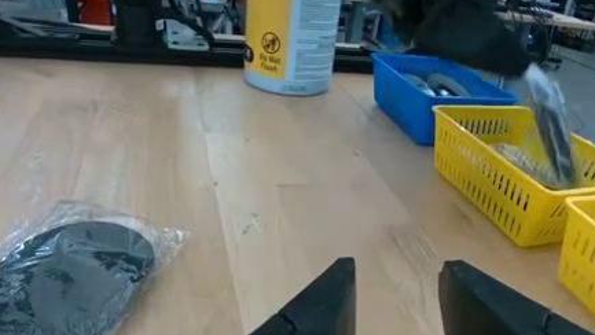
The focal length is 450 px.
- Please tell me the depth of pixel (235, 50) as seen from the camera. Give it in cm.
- 61.6 cm
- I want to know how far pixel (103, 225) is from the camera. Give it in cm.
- 28.9 cm
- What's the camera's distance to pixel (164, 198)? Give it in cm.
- 32.7 cm
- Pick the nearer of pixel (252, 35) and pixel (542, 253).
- pixel (542, 253)
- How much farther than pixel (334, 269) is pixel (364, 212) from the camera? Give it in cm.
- 23.1 cm
